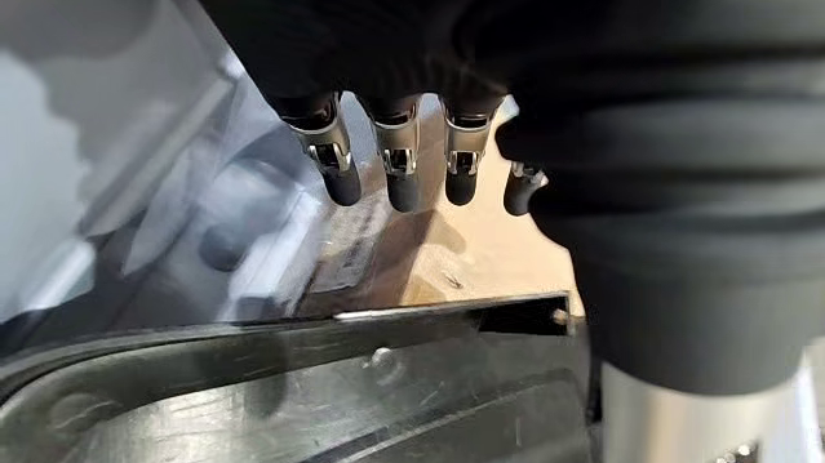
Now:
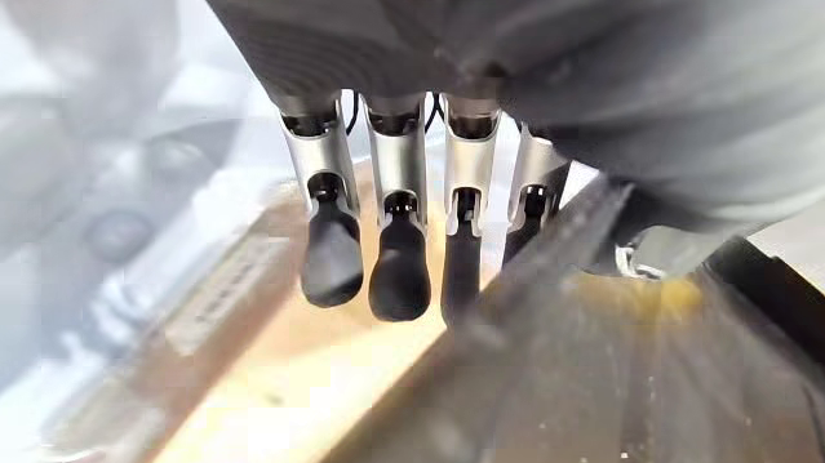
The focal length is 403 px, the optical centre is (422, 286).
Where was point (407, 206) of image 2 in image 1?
moved
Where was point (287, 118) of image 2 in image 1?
on the gripper
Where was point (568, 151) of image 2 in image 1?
on the gripper
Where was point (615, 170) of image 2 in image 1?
on the gripper
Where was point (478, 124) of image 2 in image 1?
on the gripper
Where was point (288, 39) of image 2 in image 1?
on the gripper
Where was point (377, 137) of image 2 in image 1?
on the gripper
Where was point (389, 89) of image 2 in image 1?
on the gripper
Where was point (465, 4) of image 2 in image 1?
on the gripper
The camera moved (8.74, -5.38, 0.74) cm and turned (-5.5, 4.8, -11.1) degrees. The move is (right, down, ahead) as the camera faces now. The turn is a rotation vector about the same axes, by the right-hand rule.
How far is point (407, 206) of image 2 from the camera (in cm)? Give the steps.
In image 1: it moved, so can't triangulate
Depth ≈ 12.8 cm
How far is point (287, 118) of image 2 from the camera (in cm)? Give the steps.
In image 1: it moves with the camera, so can't triangulate
Depth ≈ 9.8 cm
